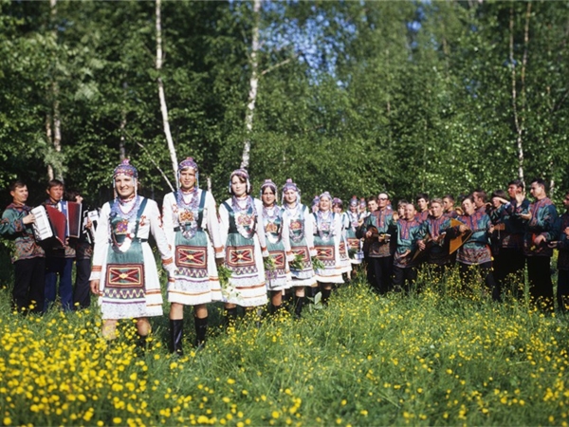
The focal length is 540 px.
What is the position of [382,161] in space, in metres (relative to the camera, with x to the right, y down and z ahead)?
(3.94, -2.07, 21.61)

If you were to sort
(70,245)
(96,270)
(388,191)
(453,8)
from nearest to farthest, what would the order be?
(96,270) < (70,245) < (388,191) < (453,8)

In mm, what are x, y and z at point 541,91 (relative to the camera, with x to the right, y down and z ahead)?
(10211, -4833, 21375)

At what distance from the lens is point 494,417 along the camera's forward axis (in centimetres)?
472

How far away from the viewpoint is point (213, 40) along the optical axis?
839 inches

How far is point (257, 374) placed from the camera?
5.44 m

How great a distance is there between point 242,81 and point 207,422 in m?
18.5

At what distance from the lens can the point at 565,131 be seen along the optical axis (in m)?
20.3

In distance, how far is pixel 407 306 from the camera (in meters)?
8.88

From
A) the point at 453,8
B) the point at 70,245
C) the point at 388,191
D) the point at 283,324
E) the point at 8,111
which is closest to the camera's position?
the point at 283,324

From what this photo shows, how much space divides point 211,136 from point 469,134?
391 inches

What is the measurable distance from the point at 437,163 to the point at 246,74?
27.6ft

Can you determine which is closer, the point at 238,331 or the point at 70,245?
the point at 238,331

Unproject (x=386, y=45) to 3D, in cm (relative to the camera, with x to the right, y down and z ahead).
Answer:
(549, -906, 2902)

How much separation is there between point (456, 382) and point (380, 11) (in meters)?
26.1

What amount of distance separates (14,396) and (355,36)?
2278 cm

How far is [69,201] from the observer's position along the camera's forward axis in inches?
365

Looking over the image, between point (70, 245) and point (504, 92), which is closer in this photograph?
point (70, 245)

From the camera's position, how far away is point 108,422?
4387mm

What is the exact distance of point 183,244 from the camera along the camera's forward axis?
657 cm

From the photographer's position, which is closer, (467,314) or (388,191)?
(467,314)

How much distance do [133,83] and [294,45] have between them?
6.78 m

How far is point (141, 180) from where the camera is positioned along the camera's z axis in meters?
21.8
